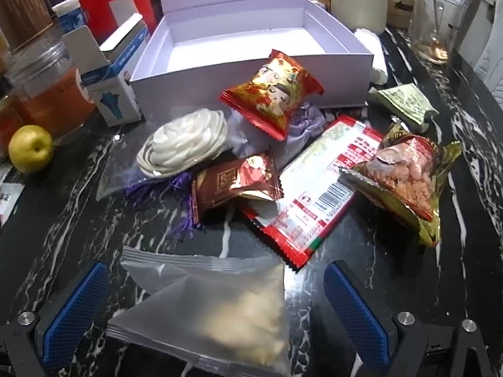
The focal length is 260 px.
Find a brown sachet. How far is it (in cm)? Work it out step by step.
Location: (236, 187)
Edge pixels: (193, 197), (277, 173)
Apparent size = √((277 - 193)² + (197 - 173)²) = 87 px
True size ≈ 6.0 cm
Depth = focal length · true size / apparent size = 260 · 6.0 / 87 = 17.9 cm
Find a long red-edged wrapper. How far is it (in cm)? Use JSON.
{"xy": [315, 192], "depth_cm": 16.6}
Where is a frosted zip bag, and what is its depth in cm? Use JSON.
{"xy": [218, 319], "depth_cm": 11.9}
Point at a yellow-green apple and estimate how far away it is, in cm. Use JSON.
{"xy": [31, 148], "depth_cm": 21.9}
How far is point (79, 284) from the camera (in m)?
0.083
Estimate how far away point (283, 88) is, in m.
0.161
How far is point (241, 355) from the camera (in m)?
0.111
